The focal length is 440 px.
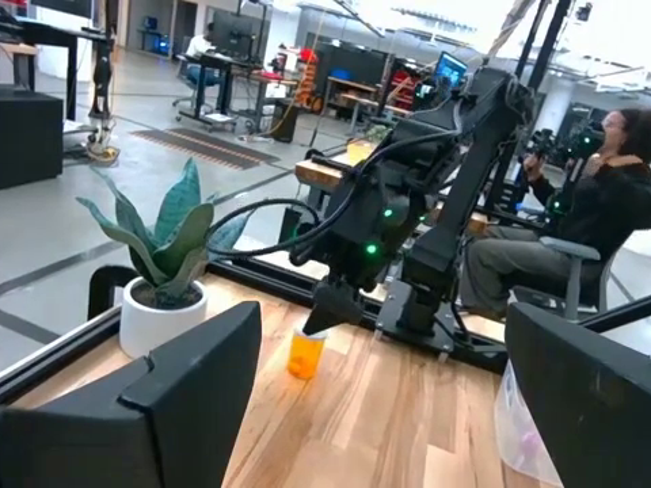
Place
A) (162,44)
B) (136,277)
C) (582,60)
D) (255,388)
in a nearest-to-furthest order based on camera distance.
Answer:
1. (255,388)
2. (136,277)
3. (582,60)
4. (162,44)

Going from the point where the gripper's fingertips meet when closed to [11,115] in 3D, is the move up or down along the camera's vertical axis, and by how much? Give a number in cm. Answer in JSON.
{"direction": "up", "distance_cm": 82.6}

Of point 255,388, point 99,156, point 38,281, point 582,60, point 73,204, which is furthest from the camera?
point 582,60

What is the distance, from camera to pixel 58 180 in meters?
3.32

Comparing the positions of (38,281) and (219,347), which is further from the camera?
(38,281)

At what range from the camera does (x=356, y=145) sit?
2.27m

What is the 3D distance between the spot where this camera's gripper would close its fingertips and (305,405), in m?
0.47

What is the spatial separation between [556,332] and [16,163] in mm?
3621

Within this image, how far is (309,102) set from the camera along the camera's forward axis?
5.08m

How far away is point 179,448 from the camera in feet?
0.22

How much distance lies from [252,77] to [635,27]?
156.23 inches

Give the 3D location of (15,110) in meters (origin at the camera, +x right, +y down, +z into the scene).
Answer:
(-1.948, -0.842, 2.876)

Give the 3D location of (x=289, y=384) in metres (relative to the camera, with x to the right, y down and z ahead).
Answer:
(-0.045, 0.180, 0.567)

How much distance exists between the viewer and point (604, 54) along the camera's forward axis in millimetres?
4164

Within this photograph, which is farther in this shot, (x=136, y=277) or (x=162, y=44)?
(x=162, y=44)

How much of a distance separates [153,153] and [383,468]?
14.264ft

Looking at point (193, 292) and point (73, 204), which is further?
point (73, 204)

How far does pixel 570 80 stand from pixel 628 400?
5.18 metres

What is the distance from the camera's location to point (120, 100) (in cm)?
547.7

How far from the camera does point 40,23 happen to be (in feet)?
11.58

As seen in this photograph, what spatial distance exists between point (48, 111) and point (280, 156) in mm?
2387

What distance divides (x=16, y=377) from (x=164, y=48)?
588.2 centimetres

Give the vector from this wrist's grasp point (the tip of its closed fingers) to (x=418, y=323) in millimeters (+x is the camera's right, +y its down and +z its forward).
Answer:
(134, 108, 594)

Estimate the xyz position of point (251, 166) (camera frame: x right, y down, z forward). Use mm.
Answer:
(-753, -805, 4599)

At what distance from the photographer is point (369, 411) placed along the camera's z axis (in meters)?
0.55

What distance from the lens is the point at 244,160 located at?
185.49 inches

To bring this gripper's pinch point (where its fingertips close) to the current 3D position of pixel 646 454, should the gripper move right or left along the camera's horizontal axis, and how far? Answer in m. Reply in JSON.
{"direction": "right", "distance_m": 0.030}
